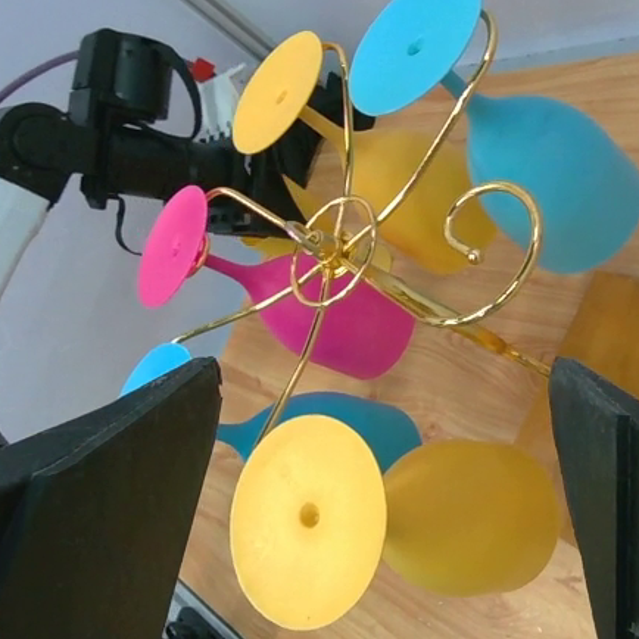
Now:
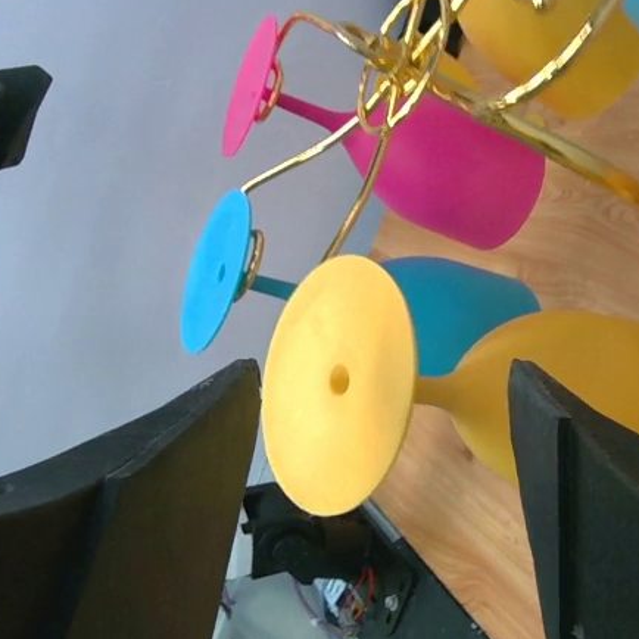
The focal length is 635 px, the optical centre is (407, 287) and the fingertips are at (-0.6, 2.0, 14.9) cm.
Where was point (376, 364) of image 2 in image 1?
[347, 502]
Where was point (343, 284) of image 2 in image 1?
[310, 437]
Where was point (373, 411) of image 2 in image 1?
[346, 542]
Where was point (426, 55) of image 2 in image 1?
[356, 249]
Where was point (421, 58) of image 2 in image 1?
[351, 250]
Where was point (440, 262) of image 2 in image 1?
[339, 396]
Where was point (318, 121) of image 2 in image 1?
[231, 275]
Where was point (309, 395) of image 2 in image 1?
[280, 528]
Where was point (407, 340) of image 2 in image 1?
[376, 482]
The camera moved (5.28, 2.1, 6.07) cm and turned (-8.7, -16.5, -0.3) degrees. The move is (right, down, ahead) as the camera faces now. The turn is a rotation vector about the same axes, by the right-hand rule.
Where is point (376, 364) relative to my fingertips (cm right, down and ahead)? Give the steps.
In image 1: (347, 502)
Lens distortion: small
Corrected for the turn = (347, 502) rotated by (8.7, 16.5, 0.3) degrees = (530, 401)
Disparity in x = 530 - 376 = 154 px
Pixels from centre = 530 - 407 = 123 px
Depth = (focal length · move right - pixels from centre · move ahead) / disparity = (635 · 5.28 - 123 · 6.07) / 154 = (3352.8 - 746.61) / 154 = 2606.19 / 154 = 16.9 cm
Right of the camera = (x - centre x) · depth / focal length = (376 - 407) · 16.9 / 635 = -0.8 cm
Down from the camera = (y - centre y) · depth / focal length = (364 - 287) · 16.9 / 635 = 2.0 cm
From the fingertips = (right, down, depth) - fingertips = (-0.8, 2.0, 16.9) - (-0.6, 2.0, 14.9) = (-0.2, 0.0, 2.0) cm
Between the fingers? maybe
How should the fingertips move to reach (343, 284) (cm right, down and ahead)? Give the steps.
In image 1: (310, 437)
Lens distortion: small
Corrected for the turn = (310, 437) rotated by (8.7, 16.5, 0.3) degrees = (494, 337)
Disparity in x = 494 - 343 = 151 px
Pixels from centre = 494 - 407 = 87 px
Depth = (focal length · move right - pixels from centre · move ahead) / disparity = (635 · 5.28 - 87 · 6.07) / 151 = (3352.8 - 528.09) / 151 = 2824.71 / 151 = 18.7 cm
Right of the camera = (x - centre x) · depth / focal length = (343 - 407) · 18.7 / 635 = -1.9 cm
Down from the camera = (y - centre y) · depth / focal length = (284 - 287) · 18.7 / 635 = -0.1 cm
From the fingertips = (right, down, depth) - fingertips = (-1.9, -0.1, 18.7) - (-0.6, 2.0, 14.9) = (-1.3, -2.1, 3.8) cm
Between the fingers? no
